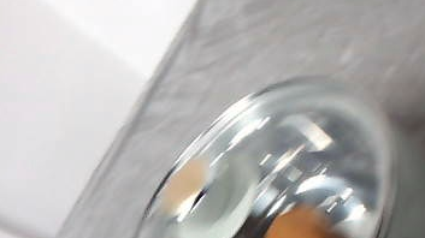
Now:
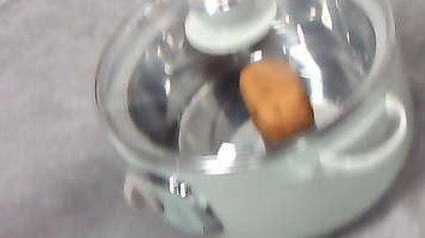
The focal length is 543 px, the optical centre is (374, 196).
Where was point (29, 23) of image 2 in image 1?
[120, 191]
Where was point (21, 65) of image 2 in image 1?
[117, 237]
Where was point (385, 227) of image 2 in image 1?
out of view
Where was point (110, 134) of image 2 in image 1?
out of view
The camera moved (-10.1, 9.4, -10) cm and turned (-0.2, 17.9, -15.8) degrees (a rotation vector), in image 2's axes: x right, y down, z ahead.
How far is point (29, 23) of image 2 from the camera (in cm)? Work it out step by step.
Match in image 1: (120, 191)
Lens distortion: small
With the camera's turn undone = (120, 191) rotated by (0.2, -17.9, 15.8) degrees = (-114, 76)
Parallax in x = -114 − 29 = -143 px
Pixels from centre = -114 − 374 = -488 px
Depth = (focal length × move right − pixels from centre × move ahead) / parallax = (543 × (-10.1) − (-488) × (-10)) / (-143) = (-5484.3 − 4880) / (-143) = -10364.3 / (-143) = 72.5 cm
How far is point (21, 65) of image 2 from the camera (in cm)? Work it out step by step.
Match in image 1: (117, 237)
Lens distortion: small
With the camera's turn undone = (117, 237) rotated by (0.2, -17.9, 15.8) degrees = (-136, 129)
Parallax in x = -136 − 21 = -157 px
Pixels from centre = -136 − 374 = -510 px
Depth = (focal length × move right − pixels from centre × move ahead) / parallax = (543 × (-10.1) − (-510) × (-10)) / (-157) = (-5484.3 − 5100) / (-157) = -10584.3 / (-157) = 67.4 cm
